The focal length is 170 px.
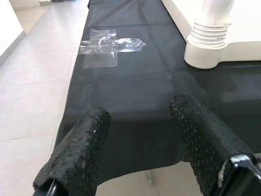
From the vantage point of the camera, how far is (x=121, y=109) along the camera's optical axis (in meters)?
0.220

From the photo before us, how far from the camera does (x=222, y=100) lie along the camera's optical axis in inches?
9.11

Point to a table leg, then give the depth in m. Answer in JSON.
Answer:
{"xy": [208, 40], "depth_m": 0.244}

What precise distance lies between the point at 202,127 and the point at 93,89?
197 mm

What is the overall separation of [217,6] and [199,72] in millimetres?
96

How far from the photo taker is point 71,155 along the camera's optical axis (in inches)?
2.31

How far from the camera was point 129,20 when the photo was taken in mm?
437

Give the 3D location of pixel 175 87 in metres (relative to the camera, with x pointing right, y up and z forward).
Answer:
(0.064, 0.016, 0.247)

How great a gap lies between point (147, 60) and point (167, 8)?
271 millimetres

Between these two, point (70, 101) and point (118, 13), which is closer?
point (70, 101)

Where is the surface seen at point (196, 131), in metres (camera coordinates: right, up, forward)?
(0.028, -0.014, 0.073)

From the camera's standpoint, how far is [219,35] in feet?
0.778

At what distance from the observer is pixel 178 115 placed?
9.1 centimetres

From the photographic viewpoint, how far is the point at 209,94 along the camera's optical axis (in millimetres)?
236

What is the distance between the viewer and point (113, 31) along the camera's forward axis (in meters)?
0.394

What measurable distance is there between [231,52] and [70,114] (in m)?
0.271

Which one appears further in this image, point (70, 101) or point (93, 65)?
point (93, 65)

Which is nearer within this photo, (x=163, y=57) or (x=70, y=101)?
(x=70, y=101)
